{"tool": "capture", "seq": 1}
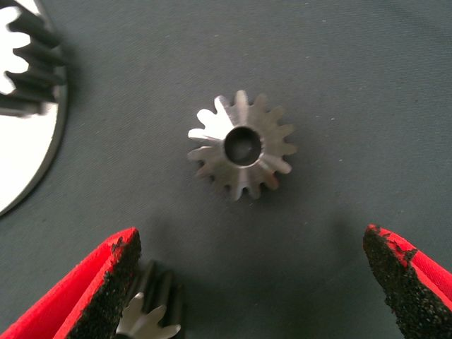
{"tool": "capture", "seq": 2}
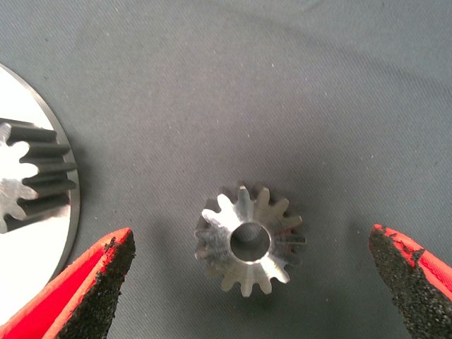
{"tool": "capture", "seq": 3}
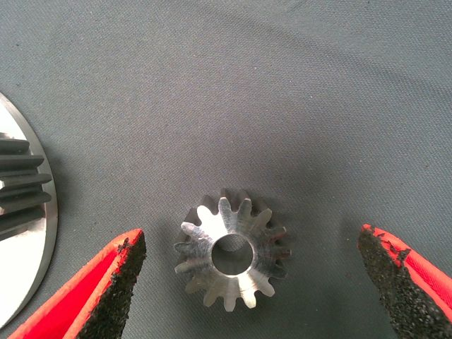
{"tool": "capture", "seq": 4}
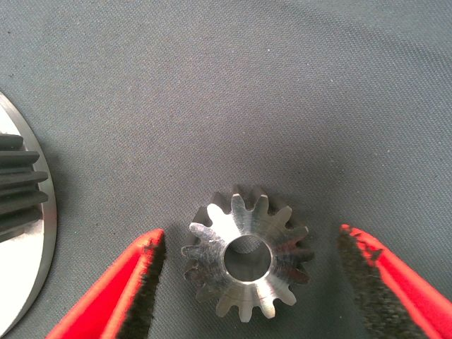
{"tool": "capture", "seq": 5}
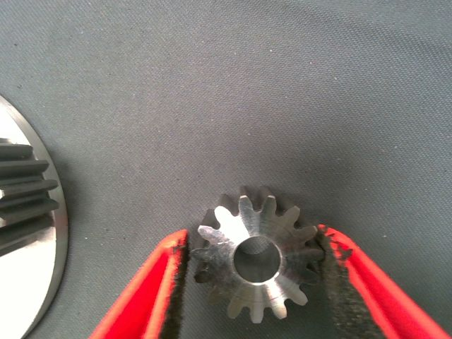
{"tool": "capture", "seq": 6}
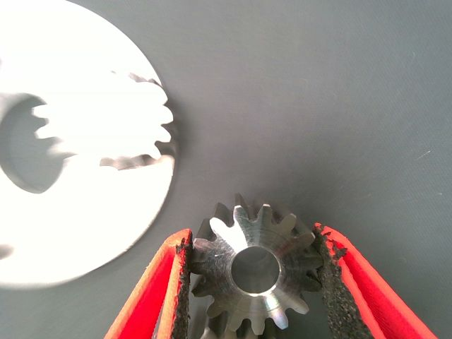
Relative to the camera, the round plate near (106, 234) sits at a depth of 0.14 m.
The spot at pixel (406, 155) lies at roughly 0.14 m from the camera.
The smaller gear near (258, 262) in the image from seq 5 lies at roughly 0.10 m from the camera.
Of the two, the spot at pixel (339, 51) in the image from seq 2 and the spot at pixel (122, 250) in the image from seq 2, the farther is the spot at pixel (339, 51) in the image from seq 2.
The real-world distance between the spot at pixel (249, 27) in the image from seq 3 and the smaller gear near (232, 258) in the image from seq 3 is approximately 0.10 m.
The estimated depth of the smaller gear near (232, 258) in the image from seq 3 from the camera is 0.11 m.
